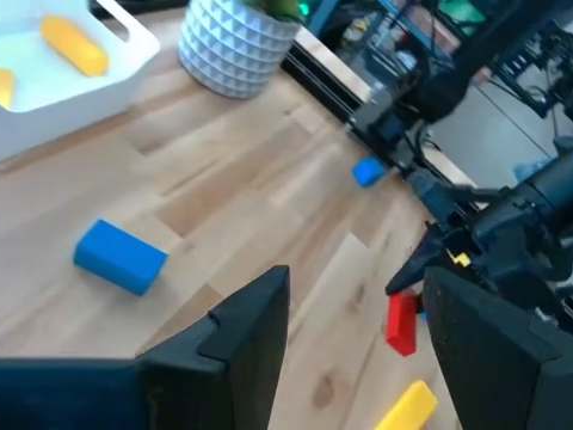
Operator: Which sideways direction, as seen in the image, moves the gripper toward the white plastic bin at (65, 100)?
Options: right | left
Robot: left
Operator: Can you say whether the gripper must move left to come in line with the small blue block at (112, 255), which is not moving?
Options: Yes | No
Robot: Yes
Operator: When the small blue block at (112, 255) is moved to the white plastic bin at (65, 100), is the motion up or down in the image?
Options: down | up
Robot: up
Operator: do the fingertips undershoot the small blue block at (112, 255) when the gripper goes 7.5 centimeters forward?
Options: No | Yes
Robot: Yes
